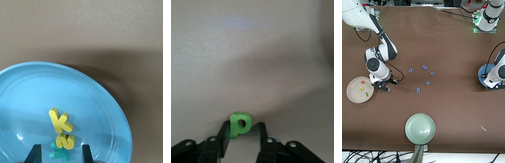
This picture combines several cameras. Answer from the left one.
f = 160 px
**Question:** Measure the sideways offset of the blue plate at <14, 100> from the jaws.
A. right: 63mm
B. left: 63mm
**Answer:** B

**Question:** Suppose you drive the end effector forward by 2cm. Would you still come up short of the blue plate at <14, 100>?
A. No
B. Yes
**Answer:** B

